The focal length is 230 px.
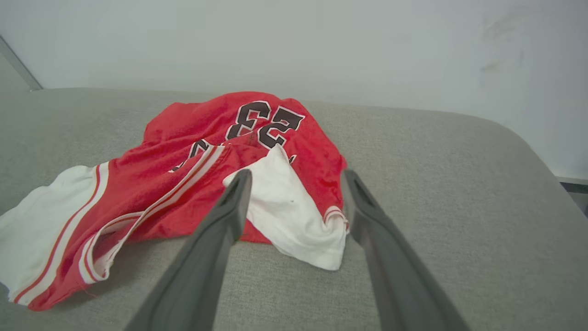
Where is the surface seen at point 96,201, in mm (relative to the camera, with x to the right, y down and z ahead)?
(-217, 42, 240)

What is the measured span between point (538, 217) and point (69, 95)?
0.818m

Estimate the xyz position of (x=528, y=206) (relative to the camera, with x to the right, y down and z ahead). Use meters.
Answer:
(0.275, 0.050, 0.248)

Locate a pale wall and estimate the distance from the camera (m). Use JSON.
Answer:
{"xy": [294, 42], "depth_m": 0.516}

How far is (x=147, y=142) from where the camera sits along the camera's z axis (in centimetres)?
28.6

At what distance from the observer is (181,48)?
0.572 meters

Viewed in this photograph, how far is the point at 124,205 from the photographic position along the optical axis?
0.701ft

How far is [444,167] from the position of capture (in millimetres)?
288

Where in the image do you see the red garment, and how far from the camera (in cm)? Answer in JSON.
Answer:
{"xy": [183, 183], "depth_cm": 23.1}

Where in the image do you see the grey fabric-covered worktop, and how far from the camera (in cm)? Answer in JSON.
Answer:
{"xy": [436, 183], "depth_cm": 26.8}

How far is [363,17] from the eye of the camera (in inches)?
18.03

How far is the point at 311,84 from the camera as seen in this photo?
58.0 centimetres

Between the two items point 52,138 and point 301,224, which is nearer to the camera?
point 301,224

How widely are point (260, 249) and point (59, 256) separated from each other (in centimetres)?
19.2

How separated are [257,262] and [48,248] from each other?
218 millimetres

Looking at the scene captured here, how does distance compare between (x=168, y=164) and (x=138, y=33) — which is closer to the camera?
(x=168, y=164)

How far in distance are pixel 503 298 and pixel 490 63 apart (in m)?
0.506

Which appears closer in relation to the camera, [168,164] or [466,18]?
[168,164]

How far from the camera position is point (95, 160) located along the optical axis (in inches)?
11.77

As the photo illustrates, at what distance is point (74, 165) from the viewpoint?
0.293 meters
